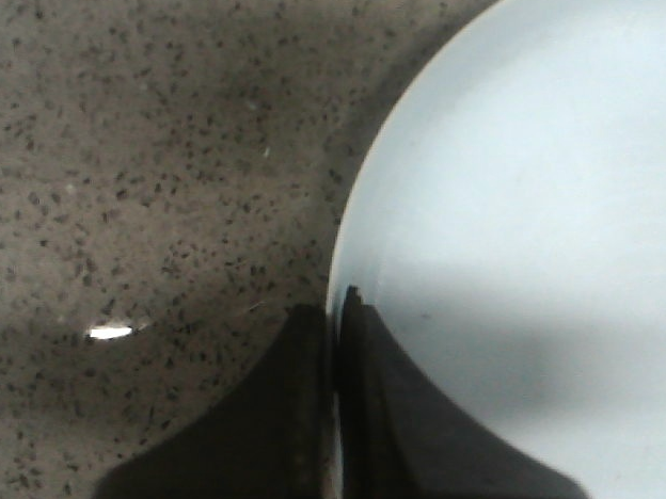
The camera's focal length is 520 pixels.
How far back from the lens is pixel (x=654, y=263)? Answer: I'd estimate 14.5 centimetres.
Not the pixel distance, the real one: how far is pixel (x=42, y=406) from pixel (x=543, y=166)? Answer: Roughly 14.0 centimetres.
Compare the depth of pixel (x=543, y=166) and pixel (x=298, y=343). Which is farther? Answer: Pixel (x=543, y=166) is the more distant one.
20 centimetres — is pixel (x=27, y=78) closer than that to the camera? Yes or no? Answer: Yes.
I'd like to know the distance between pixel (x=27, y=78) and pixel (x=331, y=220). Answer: About 8.1 centimetres, straight-line.
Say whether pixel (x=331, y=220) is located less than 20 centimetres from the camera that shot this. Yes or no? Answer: Yes.
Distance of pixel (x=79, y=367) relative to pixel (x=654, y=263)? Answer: About 15.2 centimetres apart.
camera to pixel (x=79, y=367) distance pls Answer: 12.8 centimetres, roughly.
